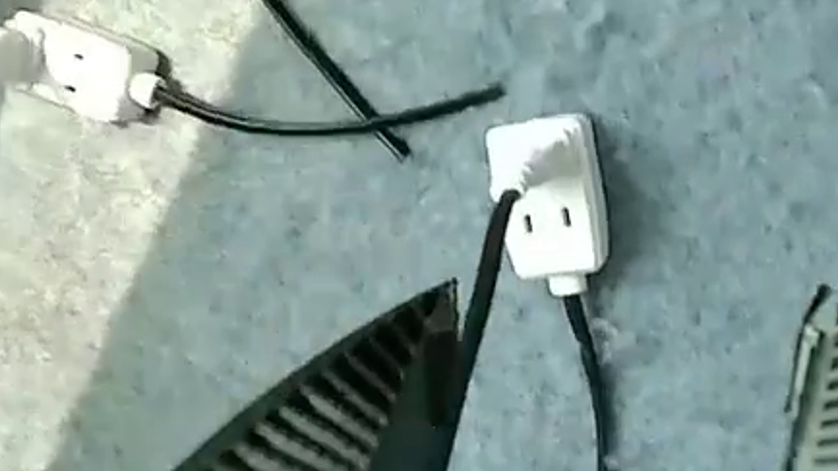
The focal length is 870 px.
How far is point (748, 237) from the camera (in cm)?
26.4
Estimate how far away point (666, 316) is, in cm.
27.4
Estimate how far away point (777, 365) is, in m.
0.267
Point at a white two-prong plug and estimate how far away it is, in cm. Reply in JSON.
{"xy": [544, 157], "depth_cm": 25.7}
